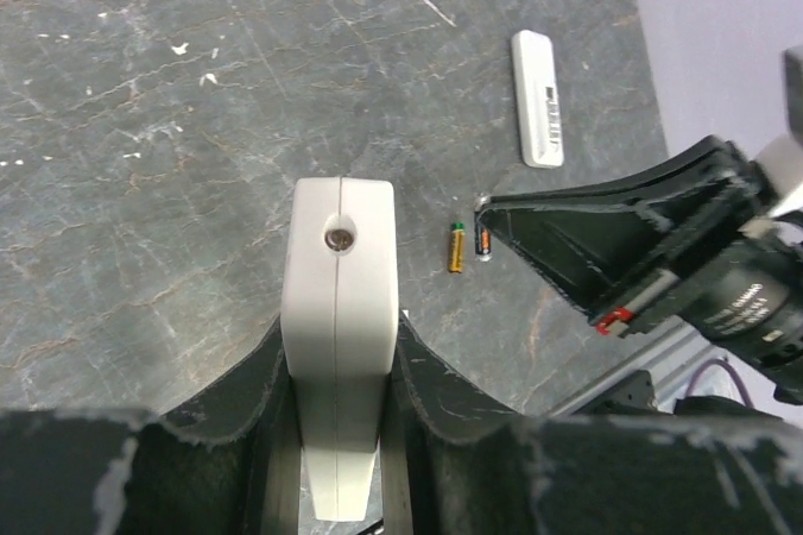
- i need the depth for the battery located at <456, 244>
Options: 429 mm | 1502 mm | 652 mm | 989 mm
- 429 mm
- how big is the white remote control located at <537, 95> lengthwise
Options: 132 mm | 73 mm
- 132 mm
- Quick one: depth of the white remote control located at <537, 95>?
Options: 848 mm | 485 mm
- 485 mm
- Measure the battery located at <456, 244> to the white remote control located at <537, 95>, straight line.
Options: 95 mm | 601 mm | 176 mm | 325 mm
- 176 mm
